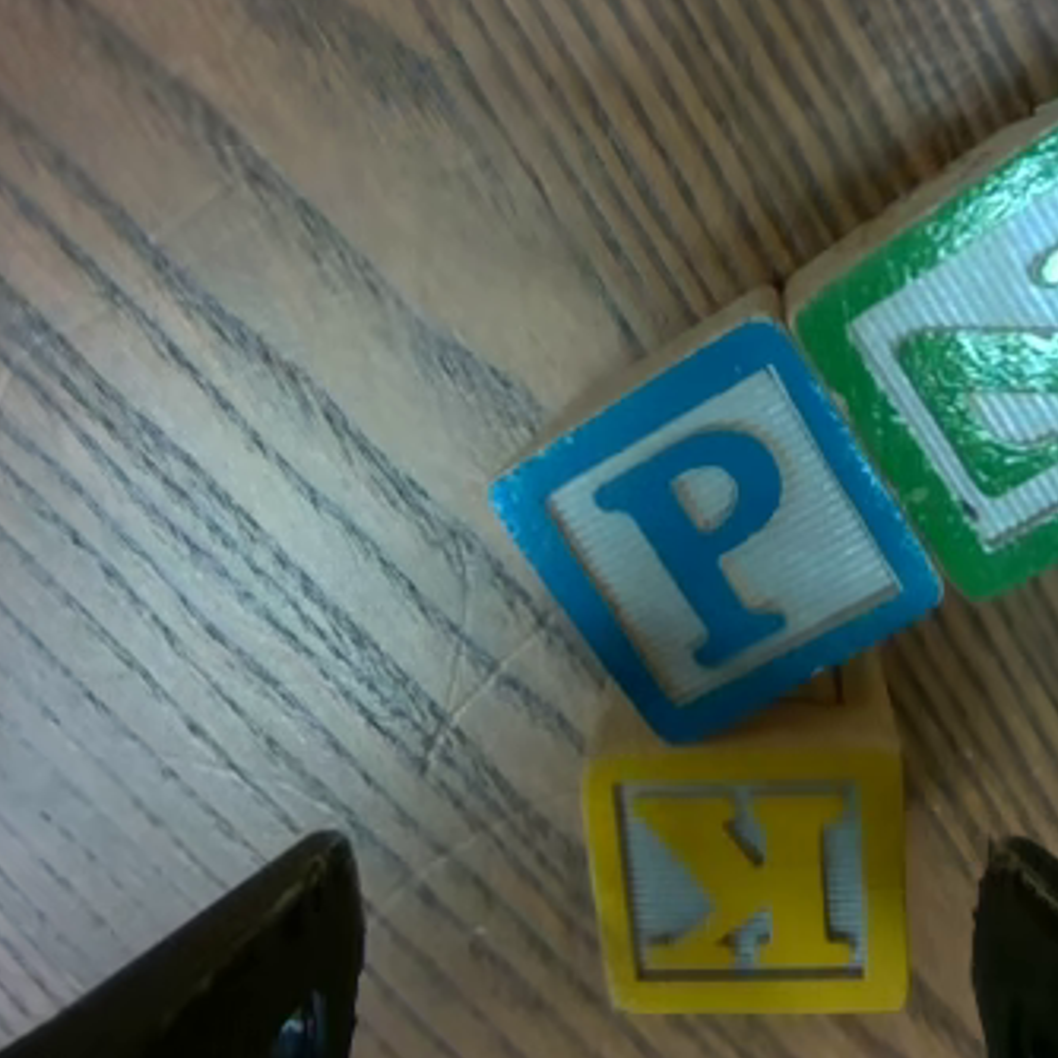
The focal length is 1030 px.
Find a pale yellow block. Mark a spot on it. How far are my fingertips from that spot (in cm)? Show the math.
Where the fingertips would meet: pixel (660, 892), depth ≈ 9.5 cm
Pale yellow block: pixel (745, 825), depth ≈ 9.5 cm
Ahead = object depth - fingertip depth = 9.5 - 9.5 = 0.0 cm
Right of the fingertips ≈ 0.8 cm
Down from the fingertips ≈ -0.6 cm
Distance = √(ahead² + right² + down²) = √(0.0² + 0.8² + (-0.6)²) = 1.0 cm
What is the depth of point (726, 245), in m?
0.110
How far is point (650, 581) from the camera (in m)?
0.090
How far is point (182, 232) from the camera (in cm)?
11.6
